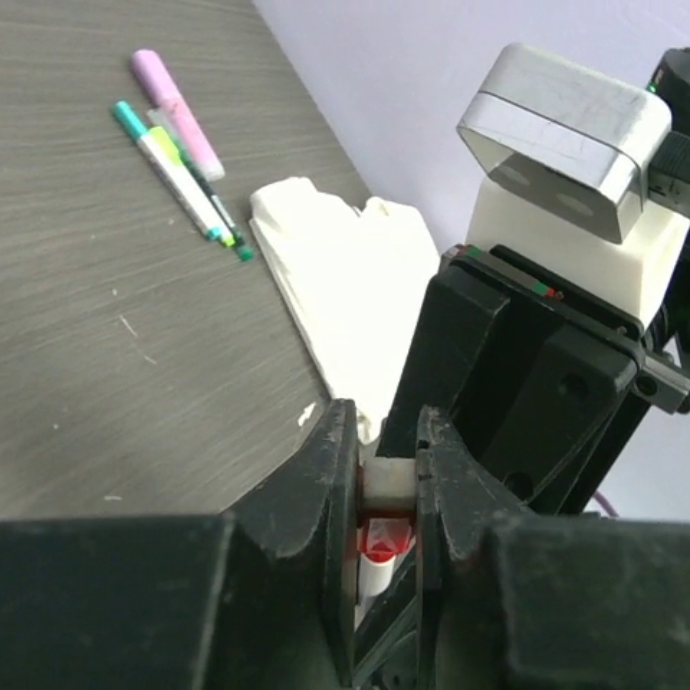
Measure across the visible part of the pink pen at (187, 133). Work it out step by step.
True span ≈ 12.0 cm
Edge pixels: (138, 50), (215, 180)
Span in the image = sqrt((215 - 138)^2 + (180 - 50)^2) = 151 px
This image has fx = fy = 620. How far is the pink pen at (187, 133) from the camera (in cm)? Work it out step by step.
Distance from the camera = focal length * true span / span in the image = 620 * 12.0 / 151 = 49.3 cm
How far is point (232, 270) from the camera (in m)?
0.495
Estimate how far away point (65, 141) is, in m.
0.427
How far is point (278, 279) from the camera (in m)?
0.524
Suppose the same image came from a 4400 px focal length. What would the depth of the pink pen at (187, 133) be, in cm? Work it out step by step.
Distance from the camera = focal length * true span / span in the image = 4400 * 12.0 / 151 = 349.7 cm
